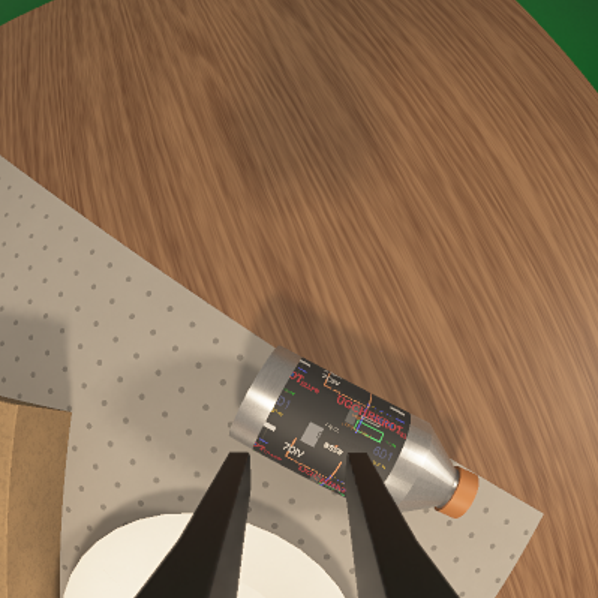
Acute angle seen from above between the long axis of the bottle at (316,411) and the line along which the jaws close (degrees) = 28
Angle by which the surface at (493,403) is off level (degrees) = 0
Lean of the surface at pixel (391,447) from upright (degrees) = 79
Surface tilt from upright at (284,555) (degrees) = 75
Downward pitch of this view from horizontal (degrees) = 73
